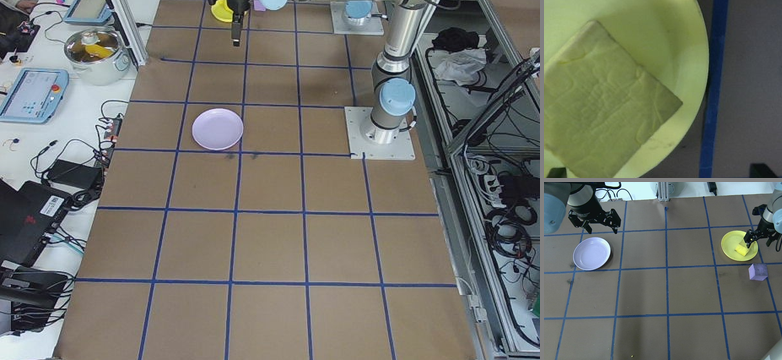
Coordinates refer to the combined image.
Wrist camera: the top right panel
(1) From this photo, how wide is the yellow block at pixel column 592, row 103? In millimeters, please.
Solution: About 65 mm across.
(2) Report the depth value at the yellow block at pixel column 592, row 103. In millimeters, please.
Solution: Its depth is about 153 mm.
